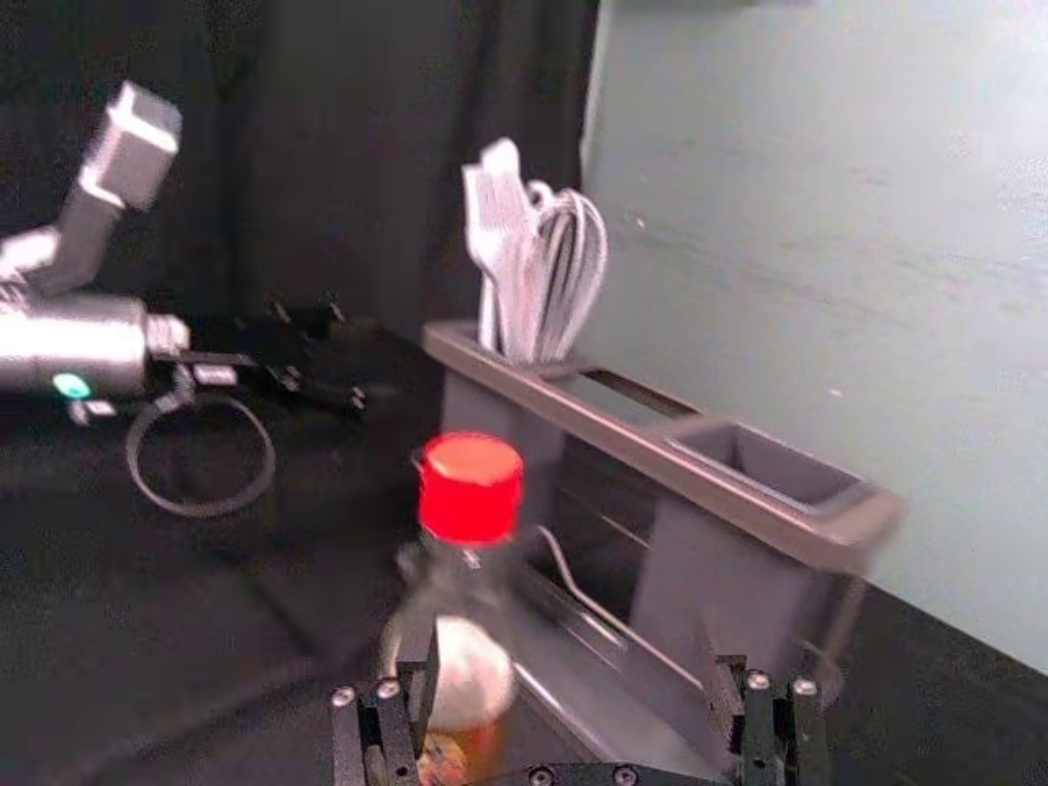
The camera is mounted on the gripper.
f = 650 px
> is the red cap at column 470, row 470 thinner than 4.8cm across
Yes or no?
Yes.
